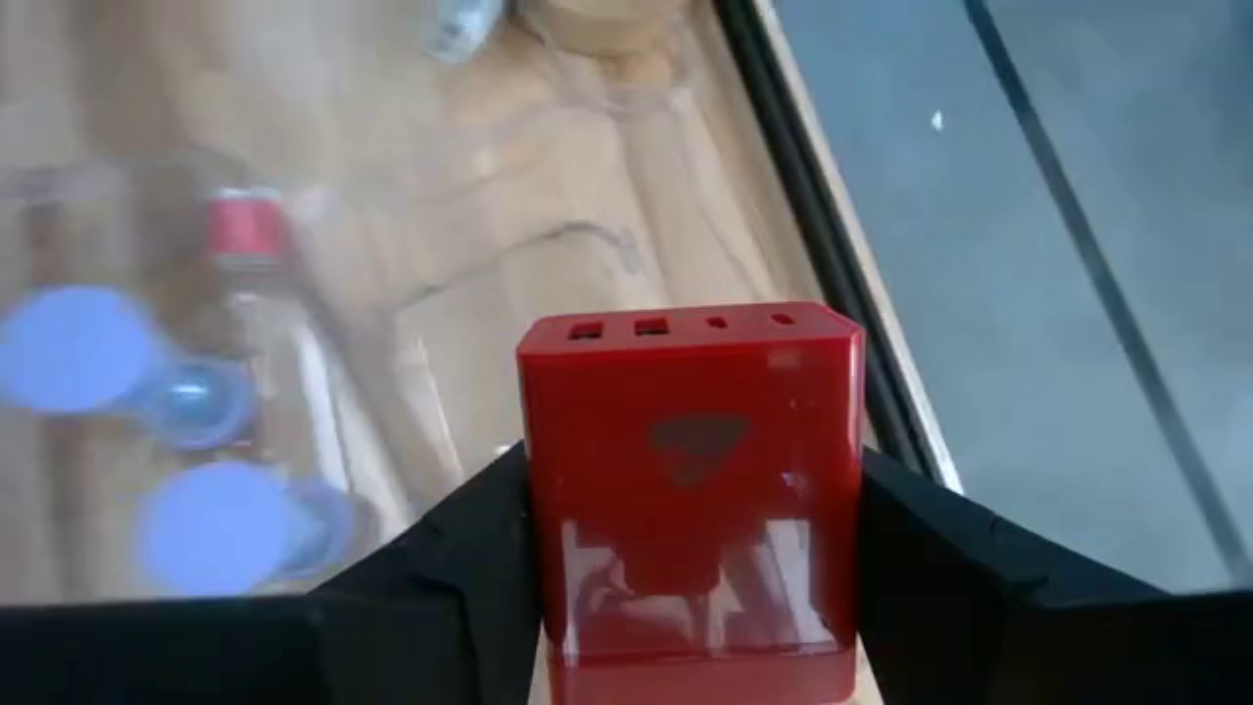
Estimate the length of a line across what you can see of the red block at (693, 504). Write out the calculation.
Real size: about 4.2 cm
Edge pixels: (533, 504), (856, 504)
Size in pixels = 856 - 533 = 323 px
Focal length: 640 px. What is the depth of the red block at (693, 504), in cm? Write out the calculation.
Depth = focal length * real size / size in pixels = 640 * 4.2 / 323 = 8.3 cm
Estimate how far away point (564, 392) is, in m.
0.079
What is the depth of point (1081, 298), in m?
1.393
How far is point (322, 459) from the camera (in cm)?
30.5
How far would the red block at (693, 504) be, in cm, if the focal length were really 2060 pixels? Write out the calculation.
Depth = focal length * real size / size in pixels = 2060 * 4.2 / 323 = 26.8 cm
